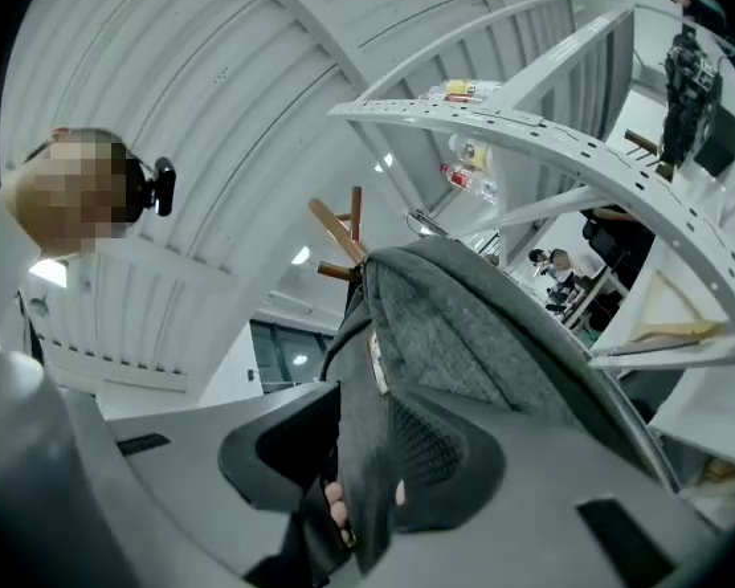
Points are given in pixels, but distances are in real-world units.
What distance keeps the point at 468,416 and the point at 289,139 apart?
1.517 m

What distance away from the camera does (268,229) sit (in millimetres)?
1369

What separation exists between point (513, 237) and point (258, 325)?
11.867 ft

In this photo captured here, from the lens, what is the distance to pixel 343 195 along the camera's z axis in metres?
1.492

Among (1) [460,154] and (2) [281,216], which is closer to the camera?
(1) [460,154]

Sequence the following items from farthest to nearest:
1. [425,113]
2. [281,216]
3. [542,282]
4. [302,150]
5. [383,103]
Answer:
[542,282] > [281,216] > [302,150] > [383,103] > [425,113]

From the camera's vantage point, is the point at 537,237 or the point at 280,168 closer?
the point at 537,237

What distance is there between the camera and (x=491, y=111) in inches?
6.60

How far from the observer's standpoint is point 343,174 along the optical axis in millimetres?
1370

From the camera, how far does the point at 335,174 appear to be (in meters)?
1.339

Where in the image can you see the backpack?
(486, 334)

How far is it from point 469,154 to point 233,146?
134.3 cm

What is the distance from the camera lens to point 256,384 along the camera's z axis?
245.5 cm

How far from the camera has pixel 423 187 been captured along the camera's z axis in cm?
70.4

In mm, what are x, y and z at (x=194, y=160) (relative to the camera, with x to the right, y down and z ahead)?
(-1068, -794, 835)

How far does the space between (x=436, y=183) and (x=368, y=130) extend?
36.6cm

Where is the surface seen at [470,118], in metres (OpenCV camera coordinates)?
(0.134, -0.221, 0.184)

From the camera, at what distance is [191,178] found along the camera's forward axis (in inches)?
35.15
